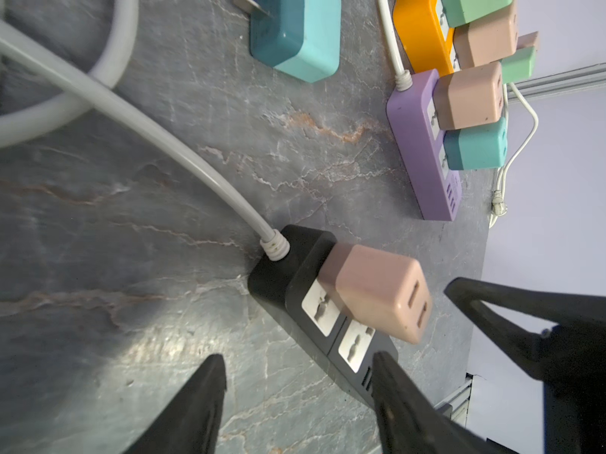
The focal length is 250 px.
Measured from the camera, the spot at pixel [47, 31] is 79 millimeters away.
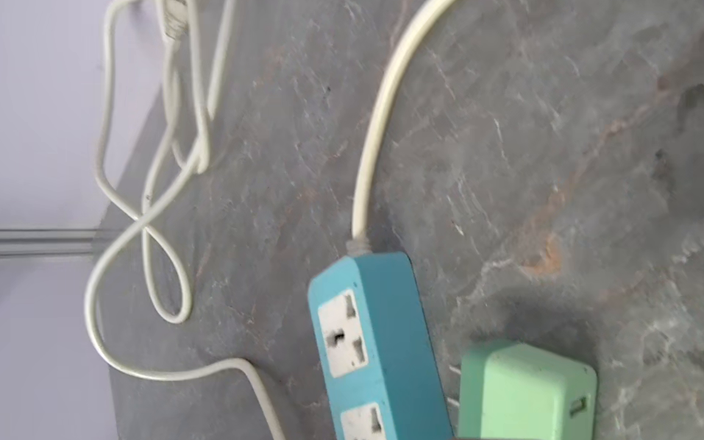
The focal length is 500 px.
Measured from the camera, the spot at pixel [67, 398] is 844 millimeters away.
